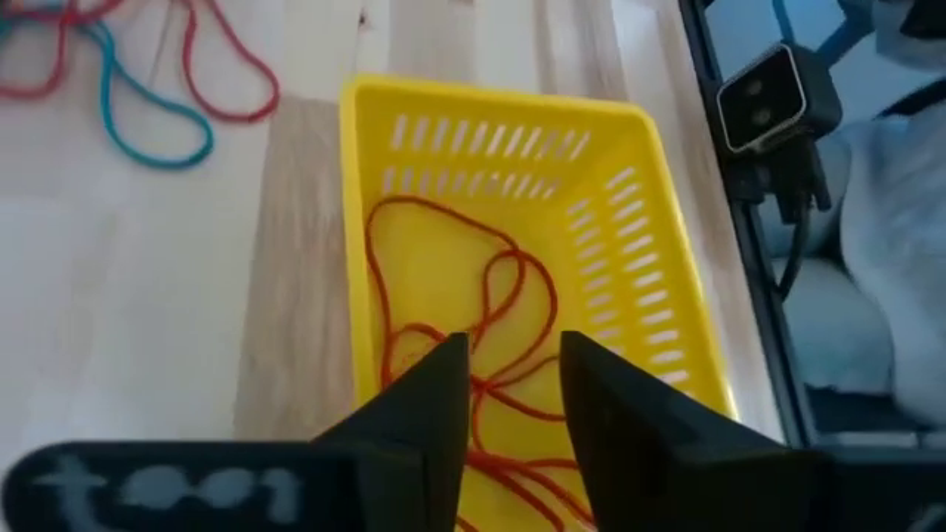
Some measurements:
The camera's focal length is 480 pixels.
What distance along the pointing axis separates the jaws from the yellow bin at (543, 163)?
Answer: 9.4cm
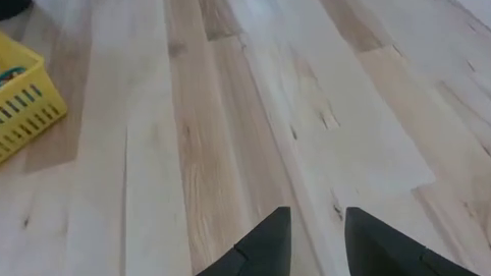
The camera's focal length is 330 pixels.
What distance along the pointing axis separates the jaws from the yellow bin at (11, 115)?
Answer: 16.9cm
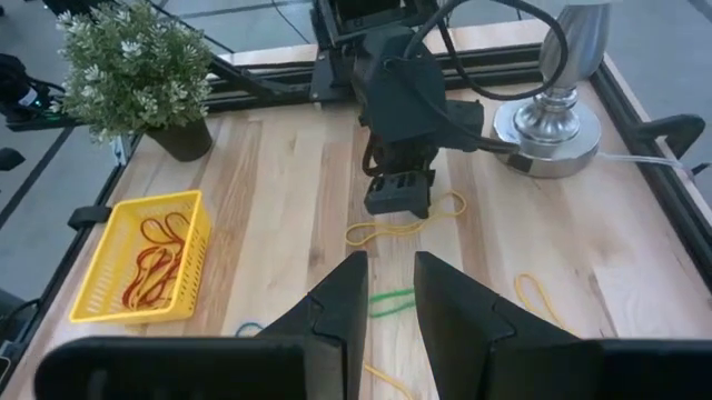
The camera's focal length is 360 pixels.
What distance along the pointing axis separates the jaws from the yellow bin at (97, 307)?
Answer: 22.4cm
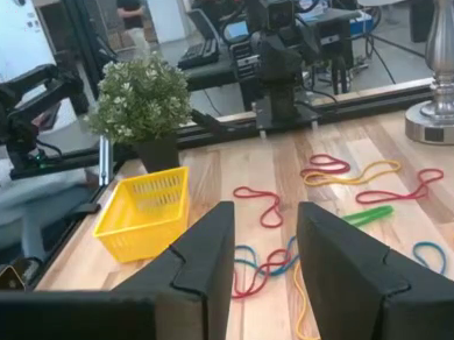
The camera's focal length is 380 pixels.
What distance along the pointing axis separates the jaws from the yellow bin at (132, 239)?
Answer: 29.5cm
